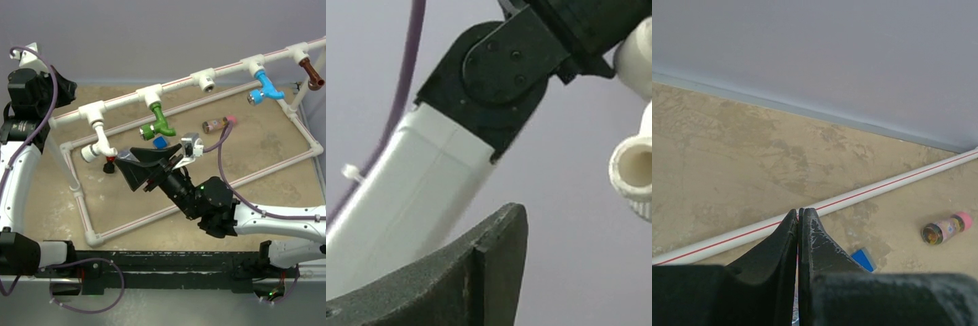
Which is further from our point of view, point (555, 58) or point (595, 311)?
point (595, 311)

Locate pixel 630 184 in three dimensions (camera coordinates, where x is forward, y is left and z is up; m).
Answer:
(0.182, -0.048, -0.008)

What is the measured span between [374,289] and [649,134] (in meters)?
0.11

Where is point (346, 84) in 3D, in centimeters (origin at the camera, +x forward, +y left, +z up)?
(65.9, 15.1, 8.7)

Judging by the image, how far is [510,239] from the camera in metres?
0.13

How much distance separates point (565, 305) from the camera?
25.13 inches

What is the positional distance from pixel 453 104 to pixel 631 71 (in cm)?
10.7

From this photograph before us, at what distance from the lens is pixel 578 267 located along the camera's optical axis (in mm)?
634

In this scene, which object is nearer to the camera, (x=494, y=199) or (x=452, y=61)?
(x=452, y=61)

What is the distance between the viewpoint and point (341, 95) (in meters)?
0.66

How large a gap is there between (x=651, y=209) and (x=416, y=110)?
151mm

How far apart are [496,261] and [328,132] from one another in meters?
0.57

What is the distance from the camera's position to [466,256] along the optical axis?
0.352 ft

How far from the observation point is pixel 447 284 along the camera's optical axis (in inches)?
3.74

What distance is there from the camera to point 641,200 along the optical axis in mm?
190

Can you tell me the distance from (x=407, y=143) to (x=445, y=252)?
207mm

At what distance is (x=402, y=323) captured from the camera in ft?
0.26

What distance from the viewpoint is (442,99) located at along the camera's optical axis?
0.31 metres

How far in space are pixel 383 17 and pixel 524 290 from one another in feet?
1.14

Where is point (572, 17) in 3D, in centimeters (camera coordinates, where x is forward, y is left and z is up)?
(30.3, -4.7, 8.2)
